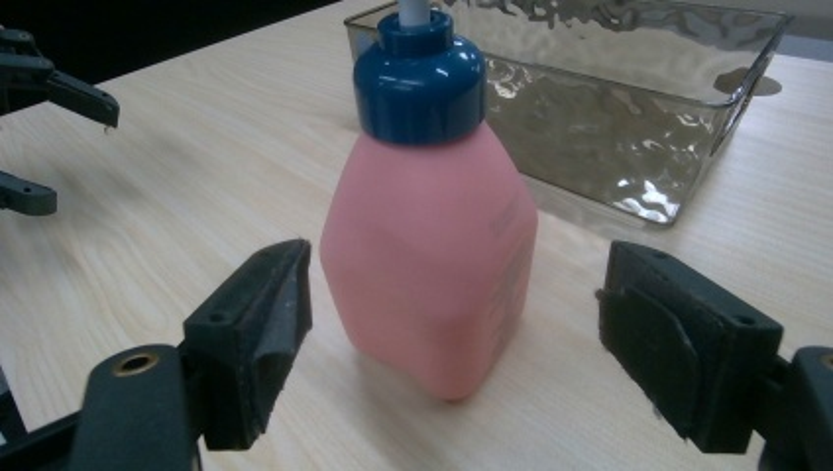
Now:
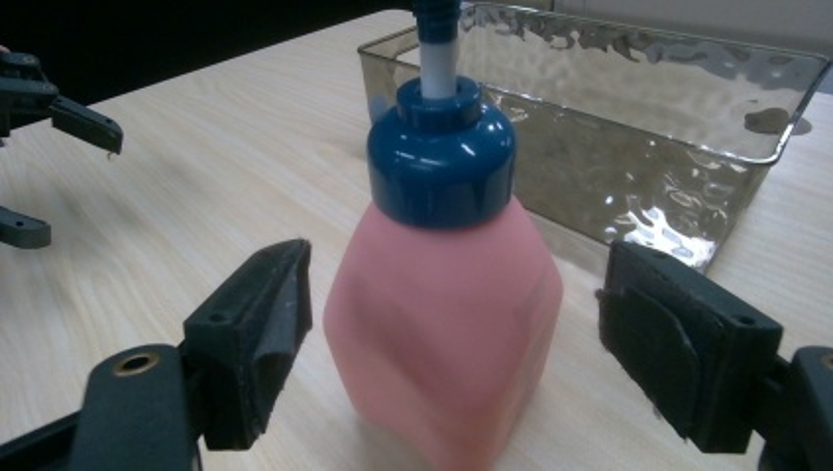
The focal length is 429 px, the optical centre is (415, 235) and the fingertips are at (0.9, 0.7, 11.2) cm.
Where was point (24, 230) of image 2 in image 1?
[32, 196]
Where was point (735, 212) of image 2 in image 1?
[702, 158]
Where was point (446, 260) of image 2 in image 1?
[426, 175]
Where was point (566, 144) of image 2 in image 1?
[547, 103]
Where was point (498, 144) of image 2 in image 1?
[468, 68]
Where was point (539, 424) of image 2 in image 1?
[522, 352]
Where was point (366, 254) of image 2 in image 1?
[357, 178]
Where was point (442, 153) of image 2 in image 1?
[420, 75]
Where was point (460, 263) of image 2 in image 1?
[439, 178]
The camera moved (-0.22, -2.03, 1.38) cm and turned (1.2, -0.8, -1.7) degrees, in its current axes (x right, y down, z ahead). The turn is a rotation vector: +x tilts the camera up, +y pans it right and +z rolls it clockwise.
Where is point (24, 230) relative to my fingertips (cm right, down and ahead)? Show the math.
In image 1: (32, 196)
Lens distortion: small
Corrected for the turn = (32, 196) rotated by (-1.2, 0.8, 1.7) degrees = (45, 194)
Disparity in y = 194 - 230 = -36 px
Pixels from centre = 194 - 235 = -41 px
Depth = (focal length * move down - pixels from centre * move ahead) / disparity = (429 * (-2.03) - (-41) * 1.38) / (-36) = (-870.87 - (-56.58)) / (-36) = -814.29 / (-36) = 22.6 cm
Right of the camera ≈ -20.8 cm
Down from the camera ≈ -0.3 cm
From the fingertips = (right, down, depth) - fingertips = (-20.8, -0.3, 22.6) - (0.9, 0.7, 11.2) = (-21.7, -1.0, 11.4) cm
Between the fingers? no
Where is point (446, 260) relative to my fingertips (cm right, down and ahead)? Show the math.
In image 1: (426, 175)
Lens distortion: small
Corrected for the turn = (426, 175) rotated by (-1.2, 0.8, 1.7) degrees = (434, 185)
Disparity in y = 185 - 260 = -75 px
Pixels from centre = 185 - 235 = -50 px
Depth = (focal length * move down - pixels from centre * move ahead) / disparity = (429 * (-2.03) - (-50) * 1.38) / (-75) = (-870.87 - (-69)) / (-75) = -801.87 / (-75) = 10.7 cm
Right of the camera = (x - centre x) * depth / focal length = (446 - 415) * 10.7 / 429 = 0.8 cm
Down from the camera = (y - centre y) * depth / focal length = (260 - 235) * 10.7 / 429 = 0.6 cm
From the fingertips = (right, down, depth) - fingertips = (0.8, 0.6, 10.7) - (0.9, 0.7, 11.2) = (-0.1, -0.1, -0.5) cm
Between the fingers? yes
